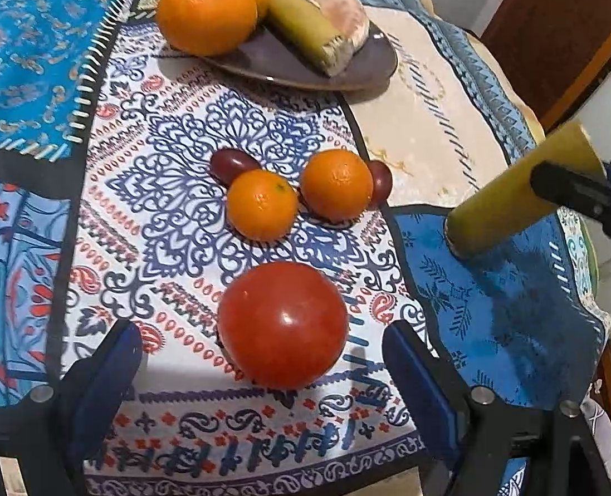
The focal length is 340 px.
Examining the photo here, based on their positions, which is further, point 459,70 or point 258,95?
point 459,70

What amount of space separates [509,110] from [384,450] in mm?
370

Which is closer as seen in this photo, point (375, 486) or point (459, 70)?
point (375, 486)

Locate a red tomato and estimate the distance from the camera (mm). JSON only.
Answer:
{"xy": [283, 324], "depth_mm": 107}

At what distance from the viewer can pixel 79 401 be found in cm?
6.1

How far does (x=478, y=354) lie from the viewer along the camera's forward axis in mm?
156

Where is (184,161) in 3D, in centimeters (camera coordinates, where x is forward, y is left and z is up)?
(17.1, 6.4, 4.6)

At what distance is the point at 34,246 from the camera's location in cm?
12.0

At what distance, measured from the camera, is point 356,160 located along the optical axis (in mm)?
165

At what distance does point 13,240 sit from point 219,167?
110mm

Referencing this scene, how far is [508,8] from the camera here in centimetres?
143.5

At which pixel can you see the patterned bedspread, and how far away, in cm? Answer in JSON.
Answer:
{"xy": [1, 57], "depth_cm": 15.4}

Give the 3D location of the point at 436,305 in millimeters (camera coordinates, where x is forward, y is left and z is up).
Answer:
(168, -68, -30)

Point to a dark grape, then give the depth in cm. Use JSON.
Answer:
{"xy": [232, 165], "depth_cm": 16.5}

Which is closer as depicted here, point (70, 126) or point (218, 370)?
point (218, 370)

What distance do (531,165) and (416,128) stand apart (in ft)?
0.399

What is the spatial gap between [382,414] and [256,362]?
6.5 centimetres

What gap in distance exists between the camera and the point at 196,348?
5.11 inches

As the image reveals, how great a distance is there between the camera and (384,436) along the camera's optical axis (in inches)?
4.94

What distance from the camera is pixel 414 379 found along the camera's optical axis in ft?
0.295
